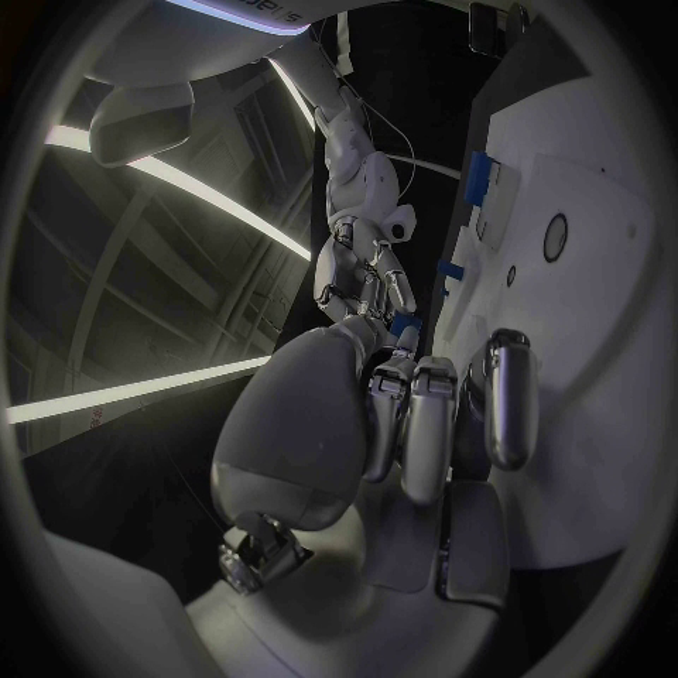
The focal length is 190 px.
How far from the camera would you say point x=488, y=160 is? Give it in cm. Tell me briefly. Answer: The camera's distance to point x=488, y=160 comes out to 15.7 cm.
